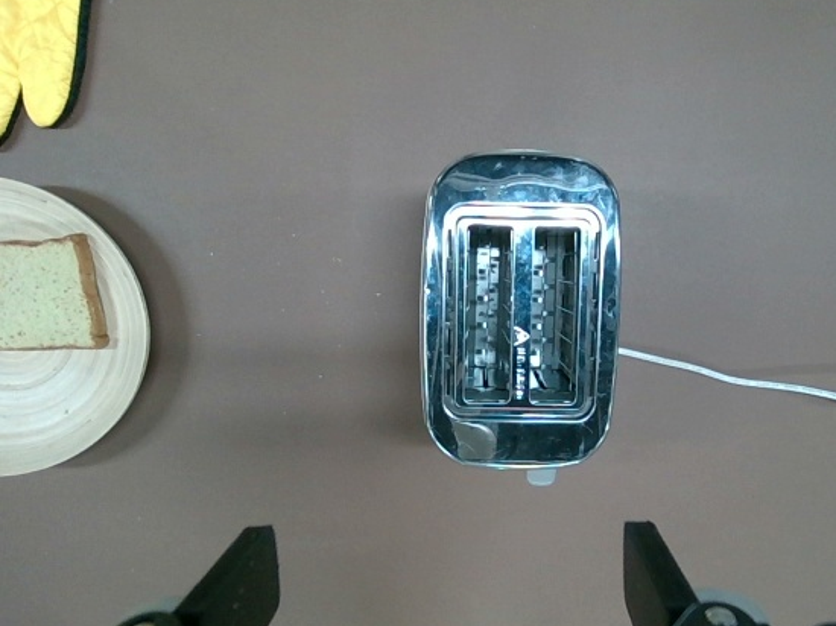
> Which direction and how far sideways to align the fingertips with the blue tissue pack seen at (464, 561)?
not in this picture
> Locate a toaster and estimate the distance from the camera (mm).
(520, 331), 464 mm
